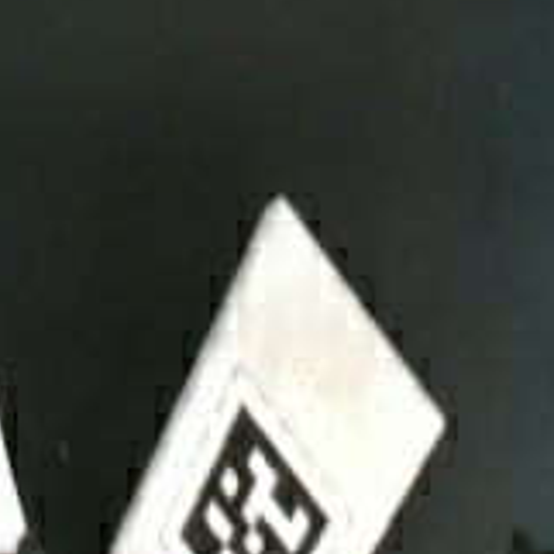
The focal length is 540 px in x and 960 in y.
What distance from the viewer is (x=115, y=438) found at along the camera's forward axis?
0.136m

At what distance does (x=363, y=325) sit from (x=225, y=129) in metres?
0.047

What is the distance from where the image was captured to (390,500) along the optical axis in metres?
0.096

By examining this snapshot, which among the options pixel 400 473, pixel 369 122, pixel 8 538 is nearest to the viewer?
pixel 400 473

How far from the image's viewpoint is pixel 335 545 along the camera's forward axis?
9.8 cm

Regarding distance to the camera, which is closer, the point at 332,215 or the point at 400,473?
the point at 400,473

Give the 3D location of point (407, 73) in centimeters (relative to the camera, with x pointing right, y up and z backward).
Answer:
(2.8, 2.4, -11.8)

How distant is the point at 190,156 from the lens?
12.4 centimetres

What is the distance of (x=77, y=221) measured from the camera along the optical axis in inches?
5.06

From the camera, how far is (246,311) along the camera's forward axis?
0.306 ft

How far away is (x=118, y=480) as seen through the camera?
0.453 ft

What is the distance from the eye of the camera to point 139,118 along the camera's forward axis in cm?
12.4

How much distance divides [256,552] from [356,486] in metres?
0.020

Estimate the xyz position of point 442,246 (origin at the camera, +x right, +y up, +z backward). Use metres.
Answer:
(0.036, 0.004, -0.123)

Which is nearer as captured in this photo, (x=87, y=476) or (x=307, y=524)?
(x=307, y=524)

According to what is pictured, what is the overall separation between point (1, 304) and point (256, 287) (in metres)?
0.078

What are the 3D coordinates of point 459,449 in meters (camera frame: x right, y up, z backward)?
(0.042, -0.023, -0.130)

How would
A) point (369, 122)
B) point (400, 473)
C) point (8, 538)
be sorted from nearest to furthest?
point (400, 473)
point (369, 122)
point (8, 538)

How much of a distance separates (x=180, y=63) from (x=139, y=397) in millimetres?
48

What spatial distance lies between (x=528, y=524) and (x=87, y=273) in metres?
0.110

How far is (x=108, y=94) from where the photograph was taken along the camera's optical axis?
0.405 feet

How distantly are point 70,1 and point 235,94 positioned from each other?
39mm

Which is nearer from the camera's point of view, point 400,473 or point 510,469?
point 400,473
